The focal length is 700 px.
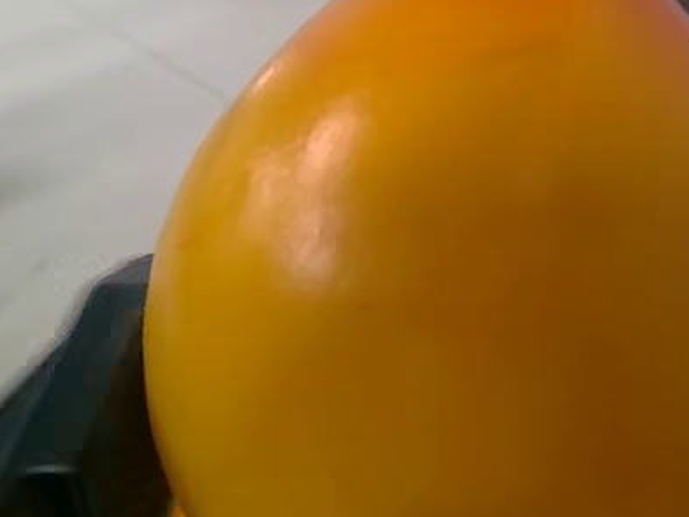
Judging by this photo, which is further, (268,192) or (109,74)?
(109,74)

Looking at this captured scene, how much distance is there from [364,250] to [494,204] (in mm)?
11

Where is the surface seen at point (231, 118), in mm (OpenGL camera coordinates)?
(-11, 13, -66)

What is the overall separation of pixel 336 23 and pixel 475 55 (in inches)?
0.58

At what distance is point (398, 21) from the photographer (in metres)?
0.060

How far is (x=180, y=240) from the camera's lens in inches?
2.54

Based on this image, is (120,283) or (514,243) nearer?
(514,243)

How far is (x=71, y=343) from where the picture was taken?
0.067 m

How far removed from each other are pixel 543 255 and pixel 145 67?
0.385 m

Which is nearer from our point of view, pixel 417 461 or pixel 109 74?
pixel 417 461

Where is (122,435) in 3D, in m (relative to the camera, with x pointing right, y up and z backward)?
(-0.020, -0.016, -0.064)

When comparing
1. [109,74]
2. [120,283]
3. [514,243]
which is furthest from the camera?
[109,74]

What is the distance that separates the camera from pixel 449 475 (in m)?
0.056

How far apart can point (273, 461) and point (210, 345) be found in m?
0.011

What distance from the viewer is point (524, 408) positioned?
5.6 centimetres

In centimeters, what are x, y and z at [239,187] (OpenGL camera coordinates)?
(-0.9, 0.6, -6.1)

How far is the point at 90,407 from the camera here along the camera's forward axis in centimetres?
6.1

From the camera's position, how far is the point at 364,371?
0.056 metres

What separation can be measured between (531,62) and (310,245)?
0.023 m

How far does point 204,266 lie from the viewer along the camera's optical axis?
0.061 metres

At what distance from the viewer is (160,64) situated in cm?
40.0

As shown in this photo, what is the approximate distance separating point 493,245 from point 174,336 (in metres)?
0.030

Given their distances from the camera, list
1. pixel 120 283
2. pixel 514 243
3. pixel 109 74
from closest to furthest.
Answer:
pixel 514 243, pixel 120 283, pixel 109 74
